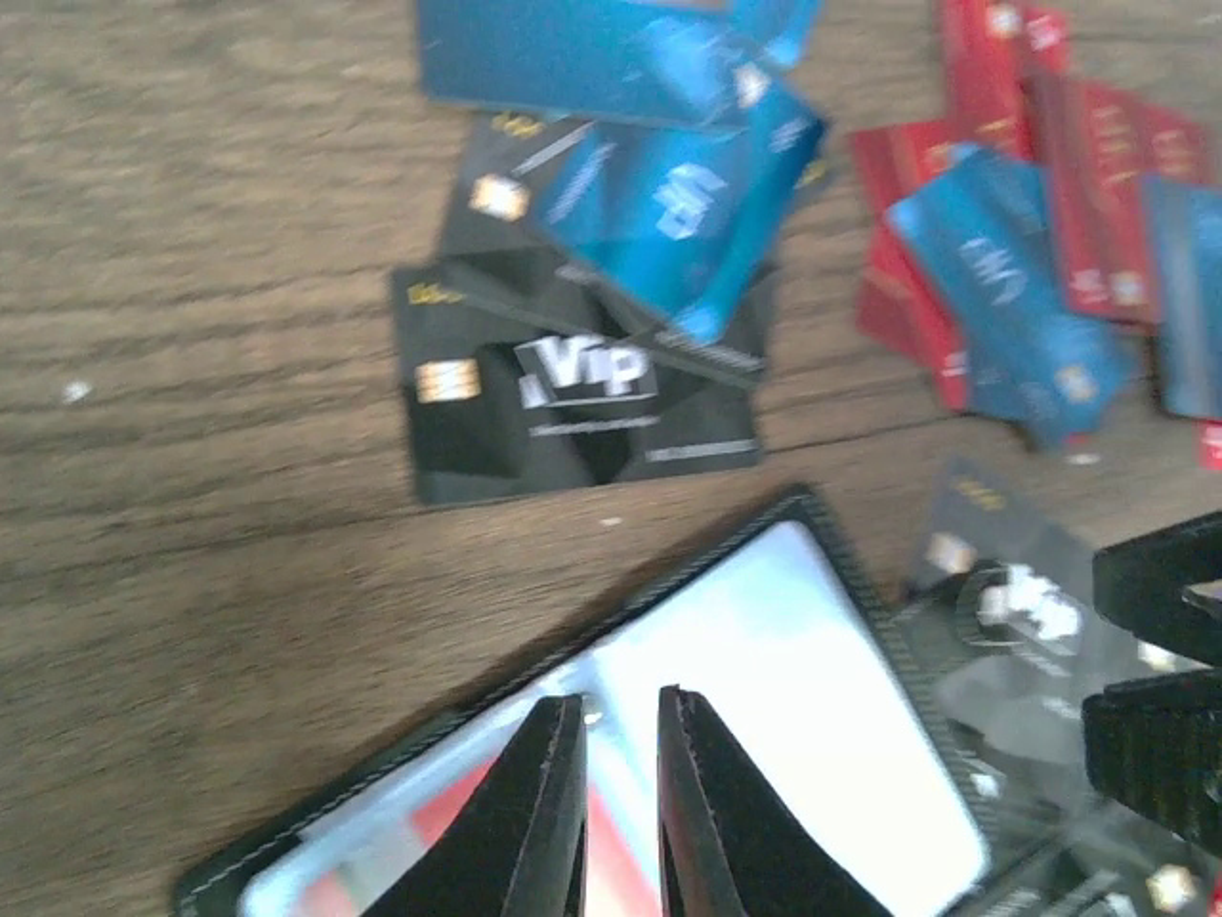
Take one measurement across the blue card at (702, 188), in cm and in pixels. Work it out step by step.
Actual size: about 5.2 cm
Edge pixels: (609, 124), (774, 238)
Apparent size = sqrt((774 - 609)^2 + (238 - 124)^2) = 201 px
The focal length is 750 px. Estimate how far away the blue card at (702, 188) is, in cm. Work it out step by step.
Distance = focal length * actual size / apparent size = 750 * 5.2 / 201 = 19.4 cm
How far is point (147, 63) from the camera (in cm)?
15.6
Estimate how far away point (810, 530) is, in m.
0.181
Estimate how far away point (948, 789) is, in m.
0.177
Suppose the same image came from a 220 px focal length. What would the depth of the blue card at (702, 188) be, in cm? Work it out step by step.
Distance = focal length * actual size / apparent size = 220 * 5.2 / 201 = 5.7 cm
